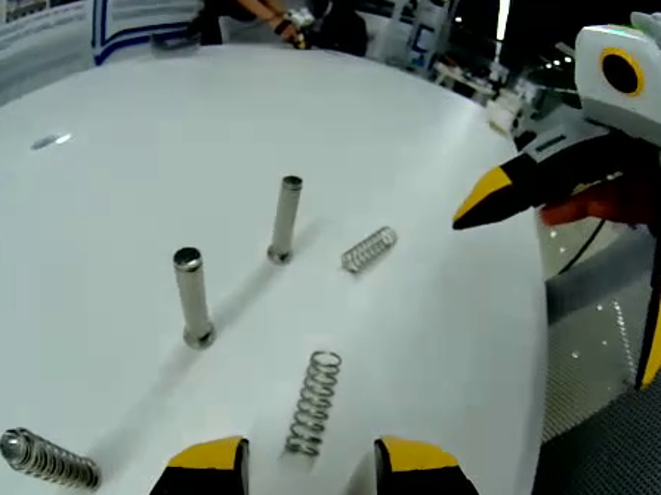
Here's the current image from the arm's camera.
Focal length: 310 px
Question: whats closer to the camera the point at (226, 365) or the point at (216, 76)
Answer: the point at (226, 365)

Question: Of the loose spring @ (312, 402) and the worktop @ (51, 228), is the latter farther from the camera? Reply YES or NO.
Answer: YES

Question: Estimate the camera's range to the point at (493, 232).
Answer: 31.6 cm

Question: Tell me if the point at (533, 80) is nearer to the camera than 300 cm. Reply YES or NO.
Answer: NO

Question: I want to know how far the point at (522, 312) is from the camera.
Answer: 23.0 cm

